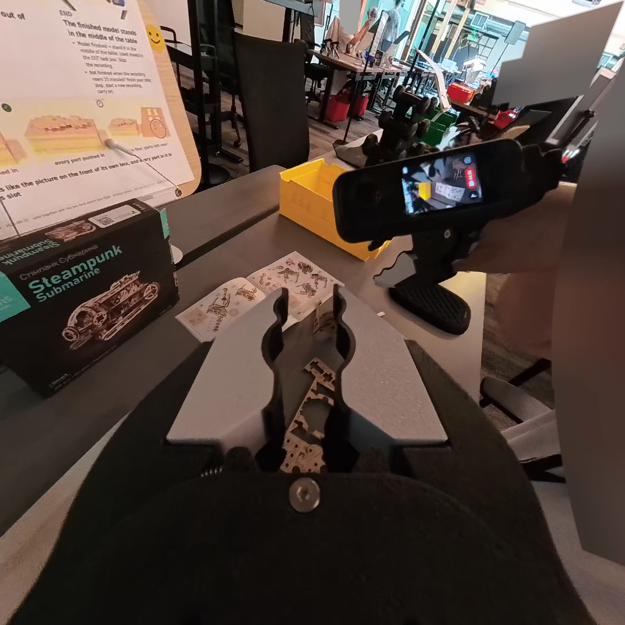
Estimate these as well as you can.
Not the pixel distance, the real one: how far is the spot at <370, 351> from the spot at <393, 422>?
Between the spot at <370, 351> and the spot at <393, 422>, the distance is 27 millimeters.
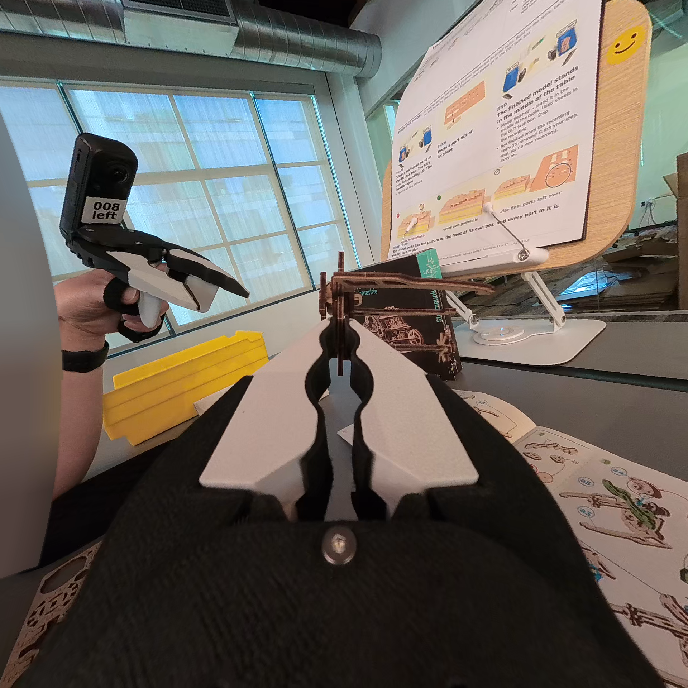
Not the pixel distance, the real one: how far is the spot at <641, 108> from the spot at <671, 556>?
Between the spot at <641, 108> and the spot at <671, 556>, the distance is 335 millimeters.
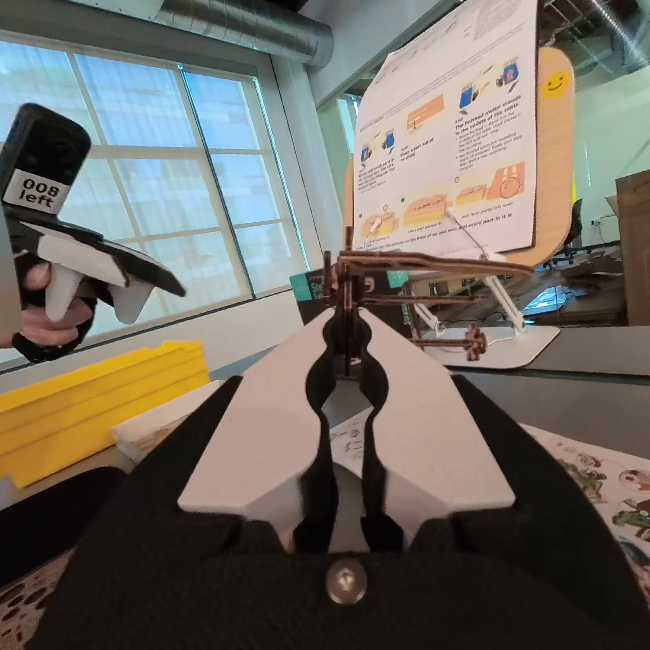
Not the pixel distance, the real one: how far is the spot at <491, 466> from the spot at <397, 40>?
Between the spot at <491, 466> and the spot at <397, 40>, the distance is 3526 millimeters.
